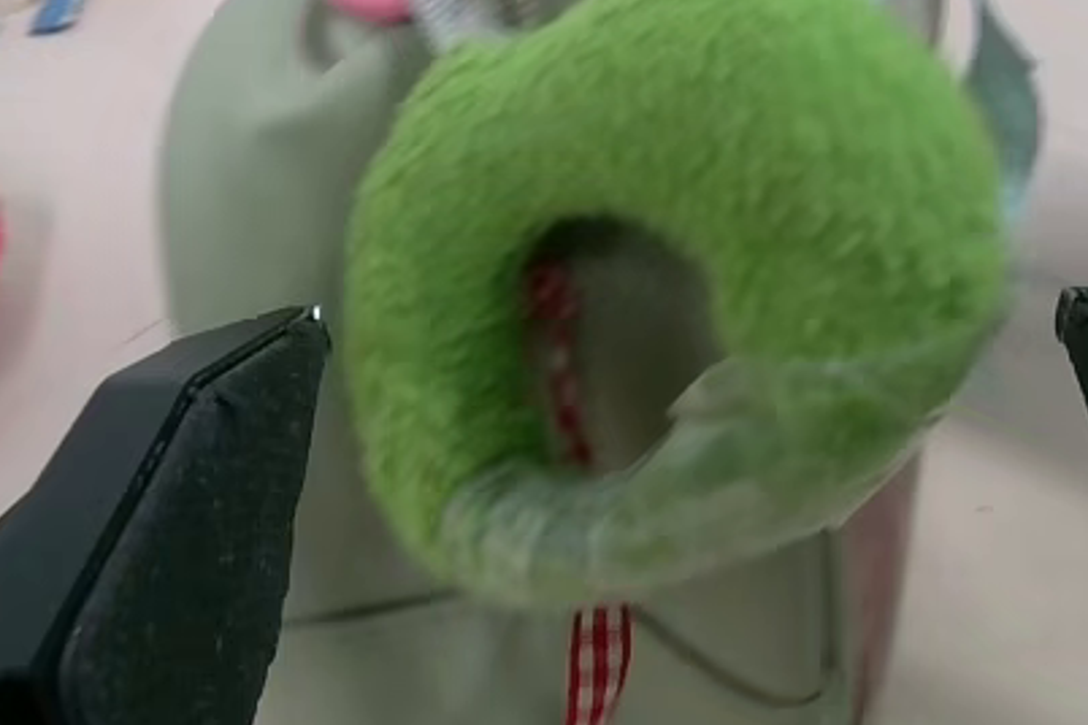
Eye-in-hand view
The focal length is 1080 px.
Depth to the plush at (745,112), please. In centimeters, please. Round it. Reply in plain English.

9 cm, roughly.

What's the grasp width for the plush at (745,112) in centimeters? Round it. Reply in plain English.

Probably around 7 cm.

